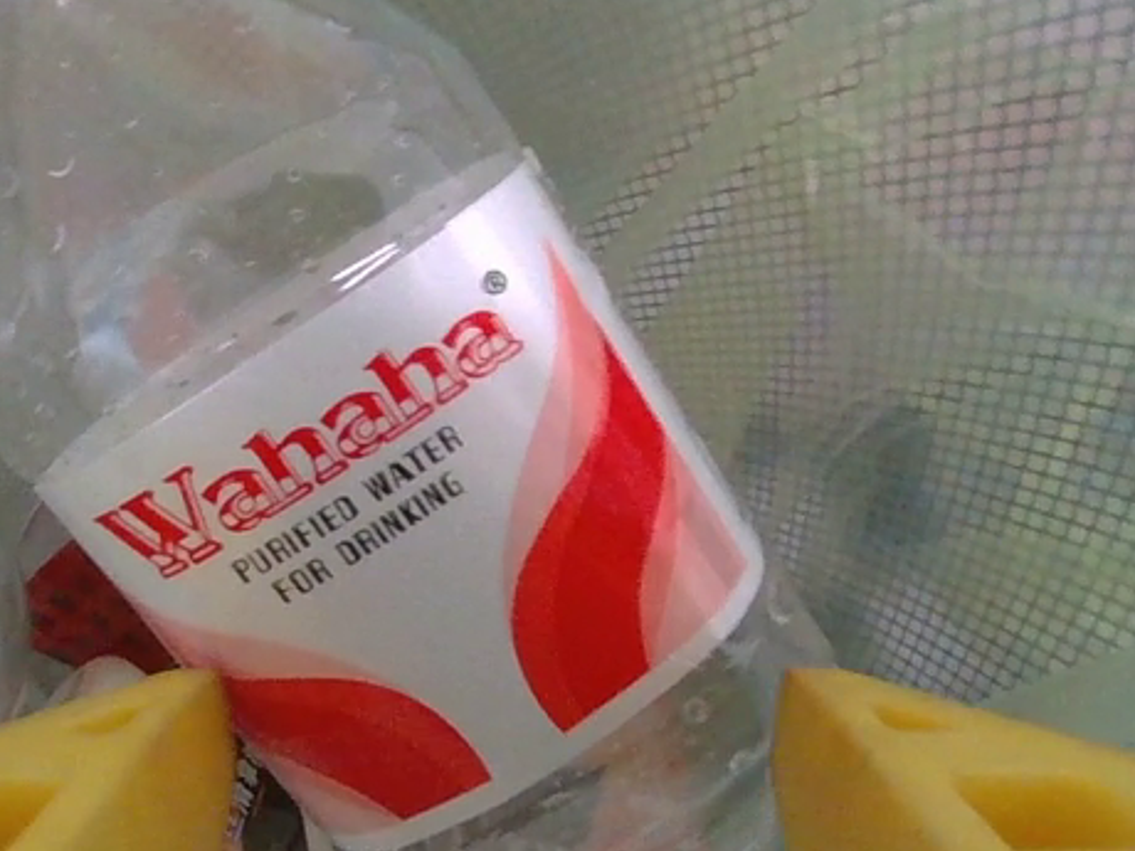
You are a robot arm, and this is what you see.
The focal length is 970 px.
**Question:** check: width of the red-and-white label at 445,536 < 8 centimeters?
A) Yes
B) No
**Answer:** A) Yes

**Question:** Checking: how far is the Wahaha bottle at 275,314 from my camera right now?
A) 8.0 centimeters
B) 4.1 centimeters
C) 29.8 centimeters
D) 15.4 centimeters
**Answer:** A) 8.0 centimeters

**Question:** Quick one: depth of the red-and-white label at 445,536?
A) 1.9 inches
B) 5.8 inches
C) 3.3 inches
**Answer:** C) 3.3 inches

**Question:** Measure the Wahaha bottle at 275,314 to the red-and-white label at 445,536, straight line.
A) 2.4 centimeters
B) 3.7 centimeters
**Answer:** A) 2.4 centimeters

